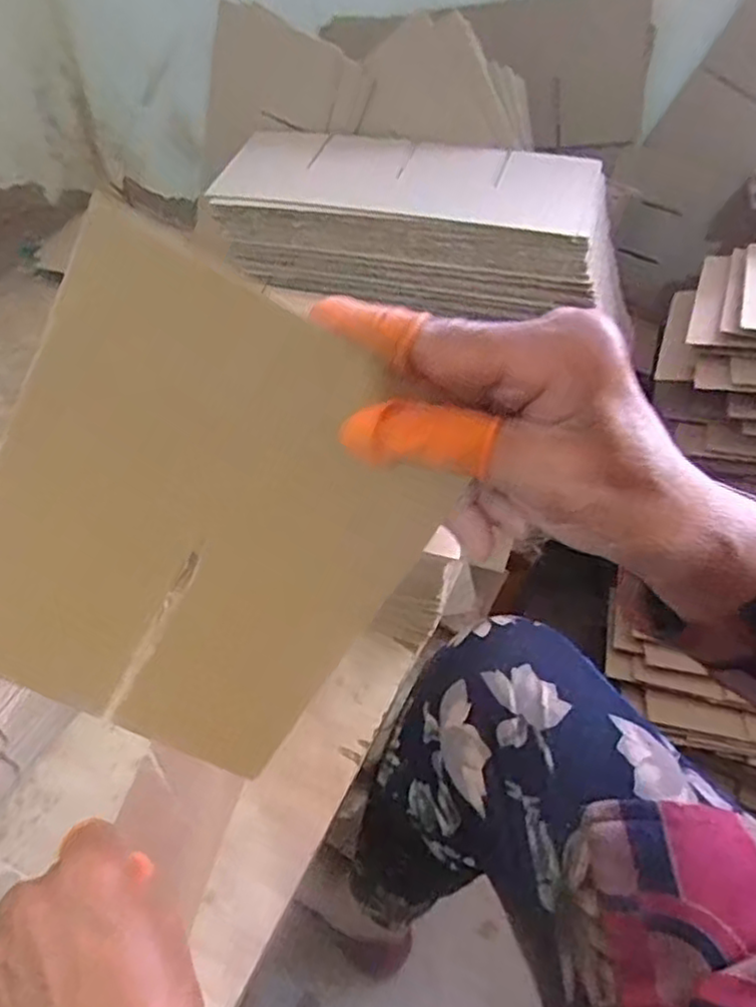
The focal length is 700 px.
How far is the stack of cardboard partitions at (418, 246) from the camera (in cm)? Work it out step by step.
Edge pixels: (208, 206), (614, 246)
Real size ≈ 39.6 cm
Size in the image = √((614 − 208)² + (246 − 206)²) = 408 px
Distance from the camera = focal length × real size / size in the image = 700 × 39.6 / 408 = 67.9 cm
